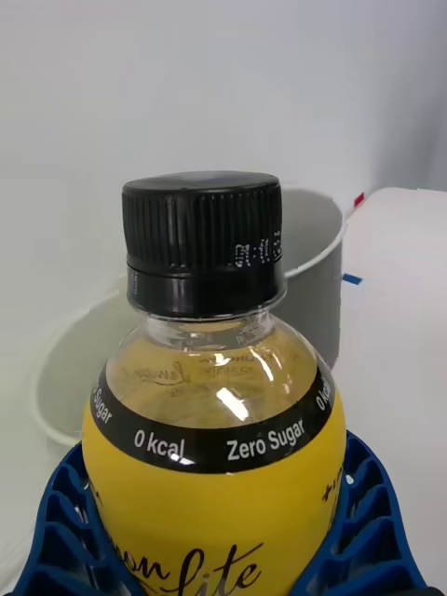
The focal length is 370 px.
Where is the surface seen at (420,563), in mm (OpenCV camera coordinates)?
(194, 258, 355)

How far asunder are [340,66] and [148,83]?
0.380m

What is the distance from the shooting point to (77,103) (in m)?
0.358

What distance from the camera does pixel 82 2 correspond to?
1.113 feet

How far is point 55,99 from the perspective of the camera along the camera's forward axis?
0.343 m

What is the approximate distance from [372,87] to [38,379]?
29.79 inches

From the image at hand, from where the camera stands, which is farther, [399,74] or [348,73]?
[399,74]

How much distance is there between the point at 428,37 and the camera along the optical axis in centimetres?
79.3

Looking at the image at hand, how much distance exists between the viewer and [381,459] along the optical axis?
1.423ft

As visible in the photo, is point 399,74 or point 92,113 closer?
point 92,113

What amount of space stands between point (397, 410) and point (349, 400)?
0.060 m

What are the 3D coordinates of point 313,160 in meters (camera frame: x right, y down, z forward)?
(0.163, -0.248, 0.650)

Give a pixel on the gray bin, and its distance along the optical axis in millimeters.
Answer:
(316, 279), 402 millimeters

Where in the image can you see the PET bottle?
(214, 438)

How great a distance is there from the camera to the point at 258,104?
1.686ft

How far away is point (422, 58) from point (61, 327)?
92.8 cm

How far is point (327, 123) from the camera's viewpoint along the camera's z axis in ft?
2.098

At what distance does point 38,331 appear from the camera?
1.285 ft

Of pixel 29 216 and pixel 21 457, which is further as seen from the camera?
pixel 21 457
